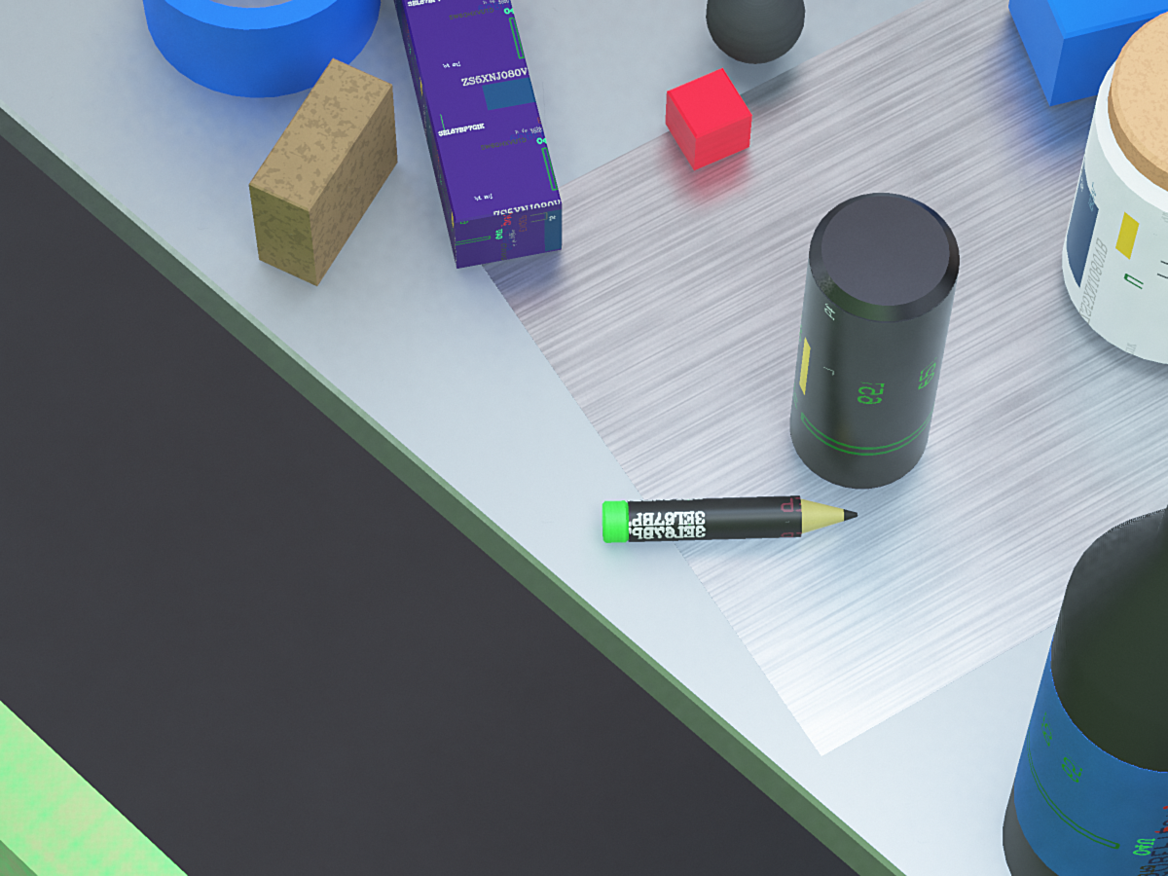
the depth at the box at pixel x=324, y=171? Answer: about 1.41 meters
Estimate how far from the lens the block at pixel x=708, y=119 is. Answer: about 1.46 meters
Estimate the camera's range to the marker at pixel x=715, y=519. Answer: about 1.39 meters
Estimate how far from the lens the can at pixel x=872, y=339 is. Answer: about 1.31 meters
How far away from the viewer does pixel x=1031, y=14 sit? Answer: about 1.49 meters
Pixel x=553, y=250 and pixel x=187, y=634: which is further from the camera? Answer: pixel x=187, y=634
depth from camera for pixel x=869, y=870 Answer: about 1.36 meters
